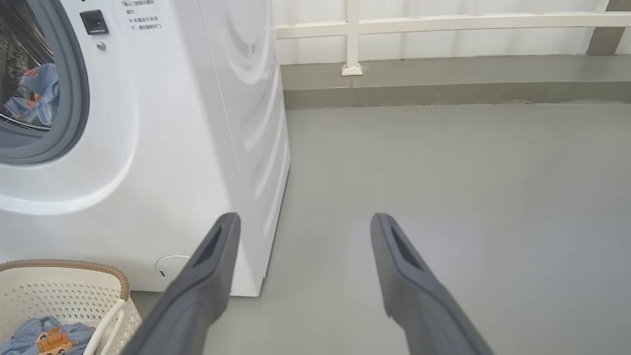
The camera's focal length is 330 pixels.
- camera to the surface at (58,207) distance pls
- 44 centimetres
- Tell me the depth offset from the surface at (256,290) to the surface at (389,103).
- 51 centimetres
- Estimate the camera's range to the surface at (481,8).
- 100 centimetres
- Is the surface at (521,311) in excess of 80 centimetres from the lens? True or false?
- false
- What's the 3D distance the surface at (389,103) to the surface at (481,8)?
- 39 centimetres
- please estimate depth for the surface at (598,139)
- 85 centimetres
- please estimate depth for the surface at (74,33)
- 30 centimetres
